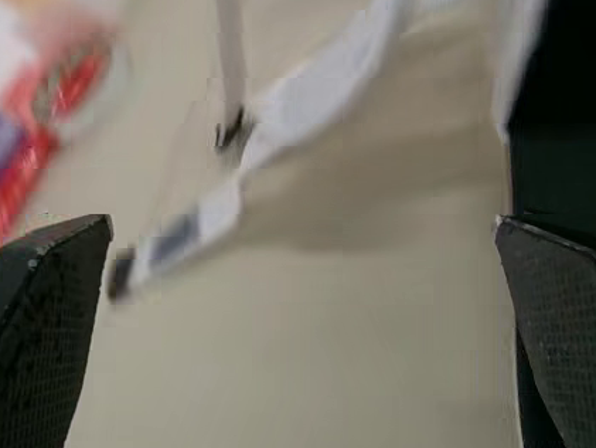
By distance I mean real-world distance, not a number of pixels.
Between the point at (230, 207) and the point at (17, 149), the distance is 28 centimeters.
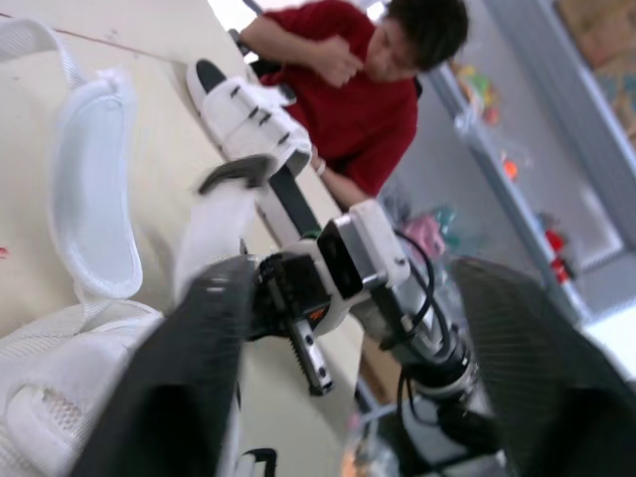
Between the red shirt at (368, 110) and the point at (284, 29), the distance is 30 centimeters.
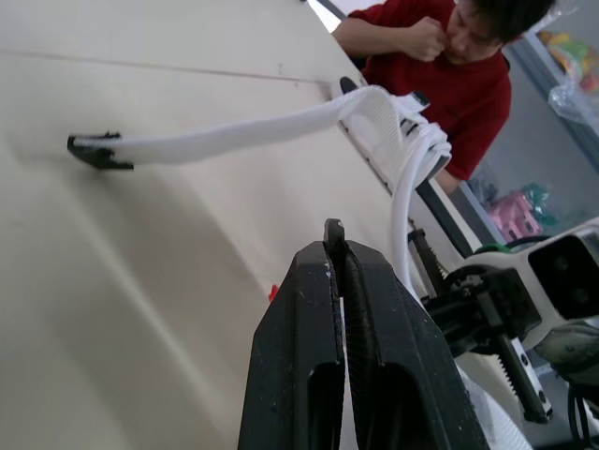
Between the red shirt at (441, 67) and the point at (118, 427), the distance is 103 centimeters.
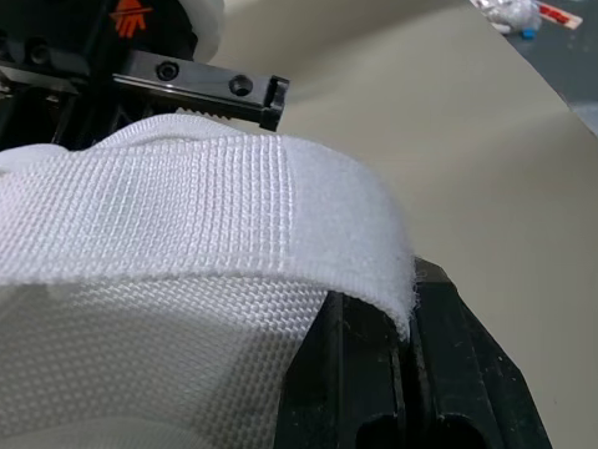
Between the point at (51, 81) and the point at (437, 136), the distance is 13 centimeters.
